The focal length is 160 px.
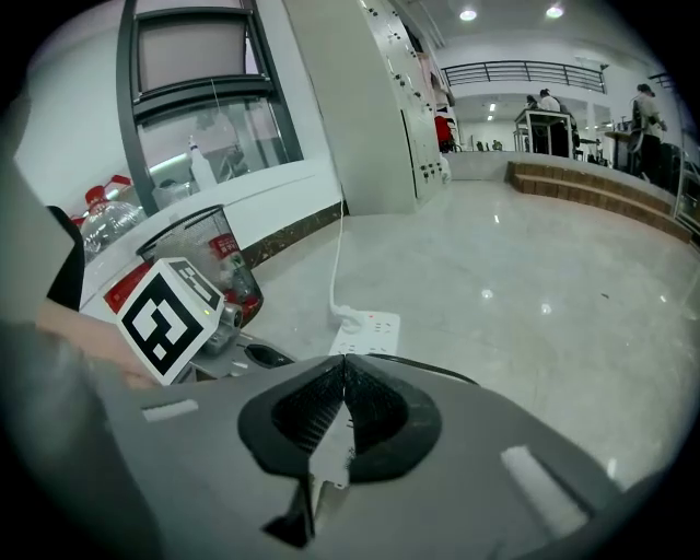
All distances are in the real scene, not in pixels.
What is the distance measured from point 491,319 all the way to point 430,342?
0.112 metres

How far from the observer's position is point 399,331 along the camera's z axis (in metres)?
0.247

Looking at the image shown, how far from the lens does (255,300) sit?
15.65 inches

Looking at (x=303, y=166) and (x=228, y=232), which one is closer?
(x=228, y=232)

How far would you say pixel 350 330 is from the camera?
0.255 m

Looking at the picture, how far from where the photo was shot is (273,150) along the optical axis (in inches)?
36.92

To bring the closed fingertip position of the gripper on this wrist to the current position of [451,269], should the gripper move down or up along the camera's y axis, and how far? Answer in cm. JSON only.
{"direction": "up", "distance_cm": 6.5}

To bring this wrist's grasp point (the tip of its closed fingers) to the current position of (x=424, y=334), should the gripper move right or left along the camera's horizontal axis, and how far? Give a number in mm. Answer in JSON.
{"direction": "right", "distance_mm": 125}

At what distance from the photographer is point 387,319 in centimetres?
26.3

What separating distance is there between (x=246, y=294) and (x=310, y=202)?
0.600 meters

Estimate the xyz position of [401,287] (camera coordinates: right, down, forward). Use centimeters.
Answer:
(11.4, 2.6, 33.7)

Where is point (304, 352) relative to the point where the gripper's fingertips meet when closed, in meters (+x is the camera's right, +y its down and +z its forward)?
(-0.067, 0.079, 0.153)

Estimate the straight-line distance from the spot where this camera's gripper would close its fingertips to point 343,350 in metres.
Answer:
0.139

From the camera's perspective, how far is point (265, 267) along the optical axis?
62.3cm

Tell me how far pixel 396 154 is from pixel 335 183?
1.296 ft

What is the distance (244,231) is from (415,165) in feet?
2.610

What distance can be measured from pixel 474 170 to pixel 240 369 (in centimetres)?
203.6

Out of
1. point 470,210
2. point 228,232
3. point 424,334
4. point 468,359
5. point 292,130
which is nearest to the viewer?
point 468,359

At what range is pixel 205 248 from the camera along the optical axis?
0.960 feet

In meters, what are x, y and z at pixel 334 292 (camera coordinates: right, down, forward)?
(-0.032, 0.041, 0.382)

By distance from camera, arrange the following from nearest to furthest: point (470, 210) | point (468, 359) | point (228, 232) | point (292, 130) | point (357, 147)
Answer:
1. point (468, 359)
2. point (228, 232)
3. point (470, 210)
4. point (357, 147)
5. point (292, 130)

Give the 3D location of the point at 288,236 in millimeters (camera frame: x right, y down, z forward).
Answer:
(-284, -182, 746)

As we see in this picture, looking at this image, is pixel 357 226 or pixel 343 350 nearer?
pixel 343 350

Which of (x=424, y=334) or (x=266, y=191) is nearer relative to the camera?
(x=424, y=334)

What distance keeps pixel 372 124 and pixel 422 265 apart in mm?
690

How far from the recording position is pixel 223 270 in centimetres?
32.9

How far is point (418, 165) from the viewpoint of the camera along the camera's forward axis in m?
0.644
